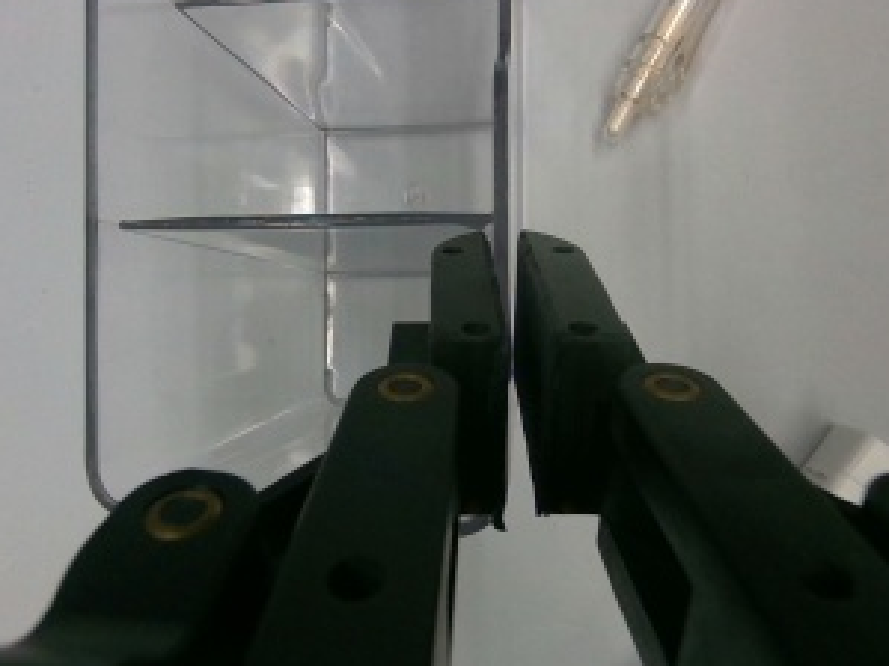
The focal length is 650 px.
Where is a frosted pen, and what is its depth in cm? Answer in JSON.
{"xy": [661, 57], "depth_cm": 18.2}
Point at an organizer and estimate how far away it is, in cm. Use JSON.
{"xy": [298, 81], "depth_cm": 19.7}
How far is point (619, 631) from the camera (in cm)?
18.6
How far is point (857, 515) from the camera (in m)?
0.064
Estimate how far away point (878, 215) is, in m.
0.175
